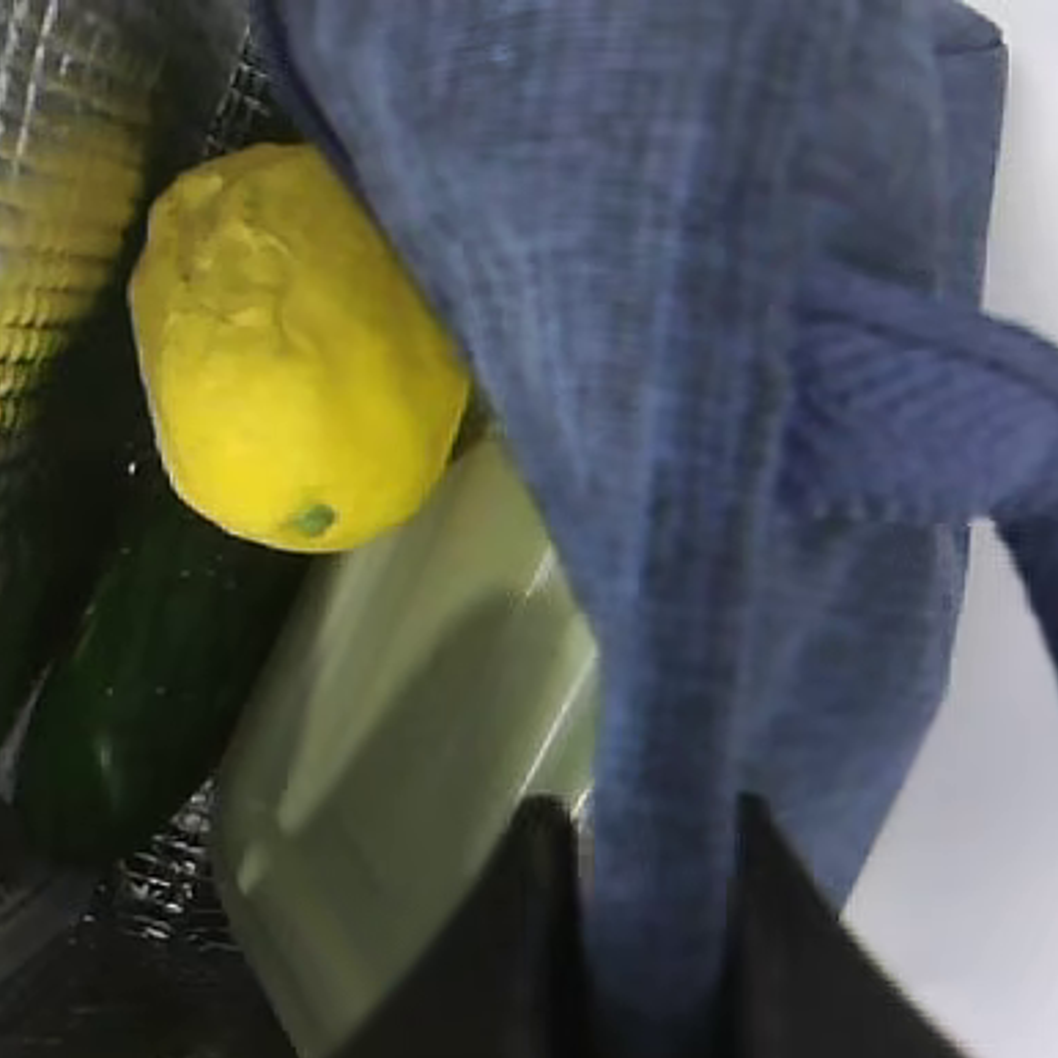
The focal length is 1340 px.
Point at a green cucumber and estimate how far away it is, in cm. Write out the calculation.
Location: (135, 711)
Endpoints: (69, 645), (237, 720)
Size in the image = sqrt((237 - 69)^2 + (720 - 645)^2) = 184 px
Physical size: about 3.3 cm
Distance = focal length * physical size / size in the image = 1340 * 3.3 / 184 = 24.0 cm
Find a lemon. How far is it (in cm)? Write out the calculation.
Location: (305, 382)
Endpoints: (192, 174), (371, 532)
Size in the image = sqrt((371 - 192)^2 + (532 - 174)^2) = 400 px
Physical size: about 6.0 cm
Distance = focal length * physical size / size in the image = 1340 * 6.0 / 400 = 20.1 cm
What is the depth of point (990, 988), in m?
0.235
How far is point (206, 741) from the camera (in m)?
0.255
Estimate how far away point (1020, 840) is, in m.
0.233
